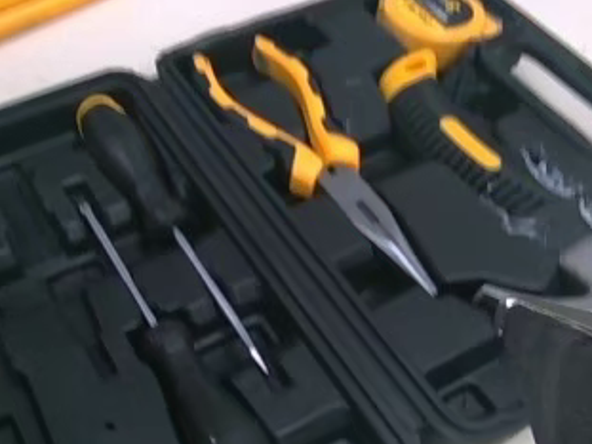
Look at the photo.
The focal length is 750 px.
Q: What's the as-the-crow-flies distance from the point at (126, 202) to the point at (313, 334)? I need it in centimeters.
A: That's roughly 9.9 centimeters.
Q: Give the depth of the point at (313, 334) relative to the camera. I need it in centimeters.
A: It's 27.3 centimeters away.
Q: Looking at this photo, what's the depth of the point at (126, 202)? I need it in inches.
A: The camera is 12.2 inches from the point at (126, 202).
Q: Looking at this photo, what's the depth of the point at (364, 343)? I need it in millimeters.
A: Somewhere near 273 millimeters.
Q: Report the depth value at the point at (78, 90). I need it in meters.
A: The camera is 0.341 meters from the point at (78, 90).
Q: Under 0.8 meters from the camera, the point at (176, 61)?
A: yes
